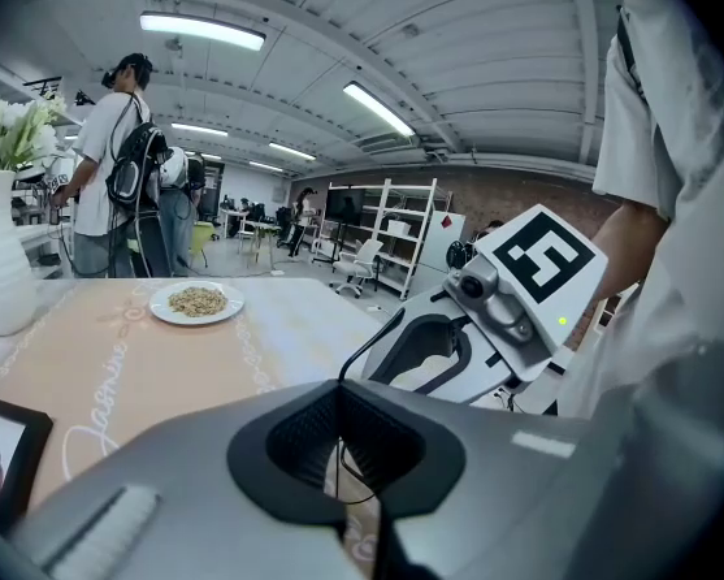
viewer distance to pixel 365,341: 31 cm
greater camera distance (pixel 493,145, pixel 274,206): pixel 274,206
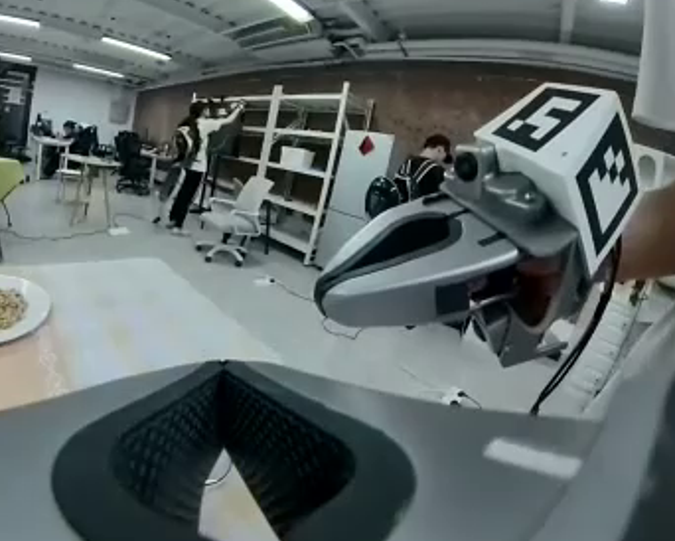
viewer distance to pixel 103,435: 5 cm
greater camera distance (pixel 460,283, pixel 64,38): pixel 64,38
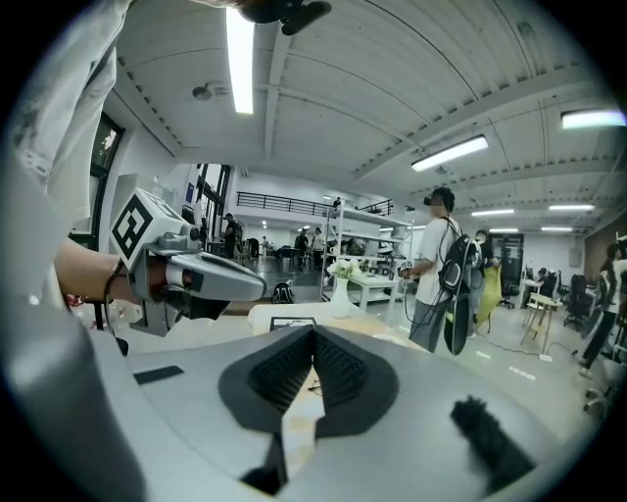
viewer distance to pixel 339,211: 257 cm
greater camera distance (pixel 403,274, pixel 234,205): pixel 234,205
